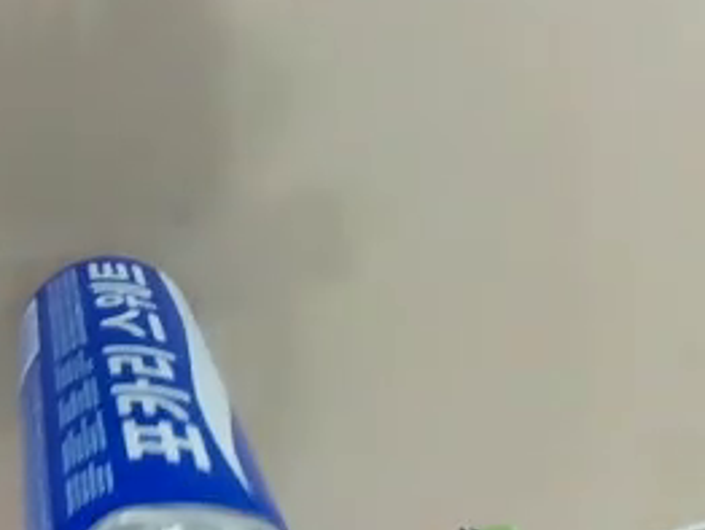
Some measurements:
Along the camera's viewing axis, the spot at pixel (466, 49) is 0.29 m out.
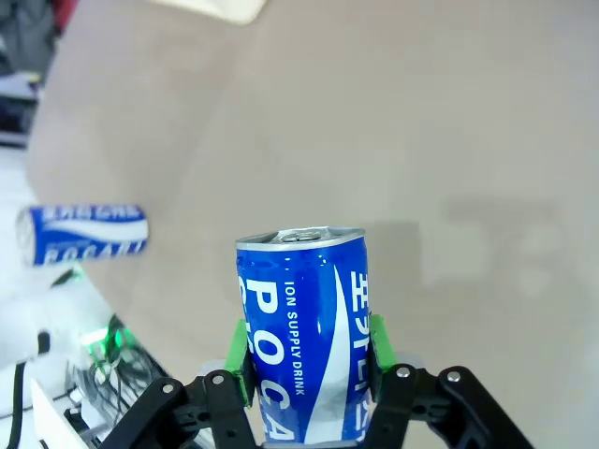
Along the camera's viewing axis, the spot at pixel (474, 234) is 0.21 m out.
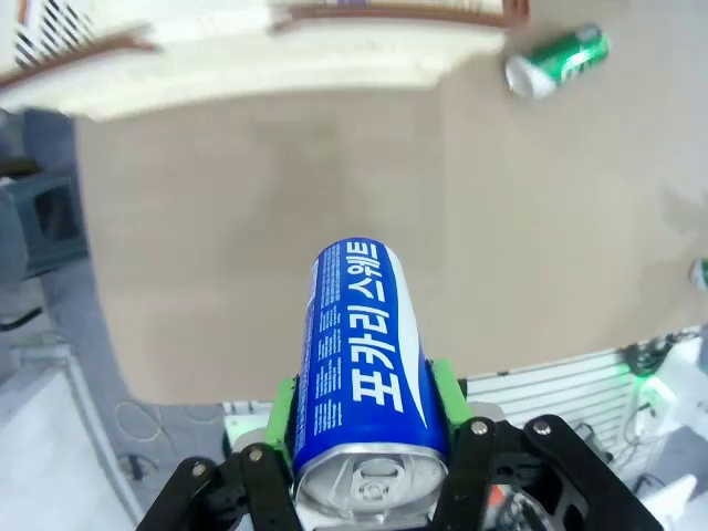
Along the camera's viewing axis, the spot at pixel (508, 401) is 0.68 m out.
